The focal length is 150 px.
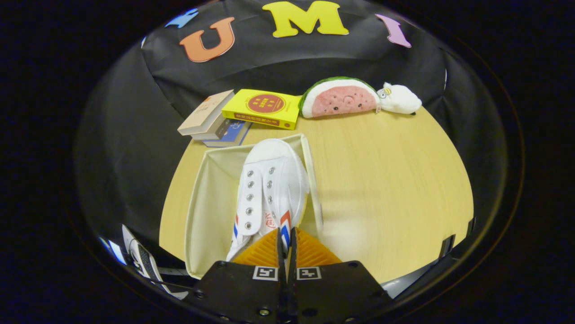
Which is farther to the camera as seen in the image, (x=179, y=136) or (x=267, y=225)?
(x=179, y=136)

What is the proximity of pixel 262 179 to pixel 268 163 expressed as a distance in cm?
2.4

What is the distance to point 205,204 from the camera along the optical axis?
23.0cm

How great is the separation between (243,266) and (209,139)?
0.508m

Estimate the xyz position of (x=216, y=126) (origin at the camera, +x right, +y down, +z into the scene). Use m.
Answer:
(-0.260, -0.152, 0.436)

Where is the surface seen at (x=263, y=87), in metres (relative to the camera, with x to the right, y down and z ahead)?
(-0.144, -0.453, 0.633)

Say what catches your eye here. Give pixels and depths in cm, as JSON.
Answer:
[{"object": "blue book", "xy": [231, 133], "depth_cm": 45.9}, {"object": "open cream fabric storage box", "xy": [200, 193], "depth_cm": 22.2}, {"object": "yellow book", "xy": [263, 107], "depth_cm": 44.6}, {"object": "tan book", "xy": [206, 113], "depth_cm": 43.4}, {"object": "white plush", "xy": [400, 99], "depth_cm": 36.4}, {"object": "round wooden table", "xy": [391, 180], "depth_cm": 30.5}]

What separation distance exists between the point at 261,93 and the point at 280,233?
21.65 inches

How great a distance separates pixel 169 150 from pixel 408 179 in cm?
115.2

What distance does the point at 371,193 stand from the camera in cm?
29.8

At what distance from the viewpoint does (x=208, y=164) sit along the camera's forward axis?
0.833 feet

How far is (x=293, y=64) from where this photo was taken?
521 mm

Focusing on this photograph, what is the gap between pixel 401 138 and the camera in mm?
378

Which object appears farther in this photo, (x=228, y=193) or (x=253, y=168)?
(x=228, y=193)

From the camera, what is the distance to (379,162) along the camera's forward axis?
1.126ft

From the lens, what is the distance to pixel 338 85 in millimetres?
375

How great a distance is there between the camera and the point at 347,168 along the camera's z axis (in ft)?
1.151

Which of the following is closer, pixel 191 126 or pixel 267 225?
pixel 267 225
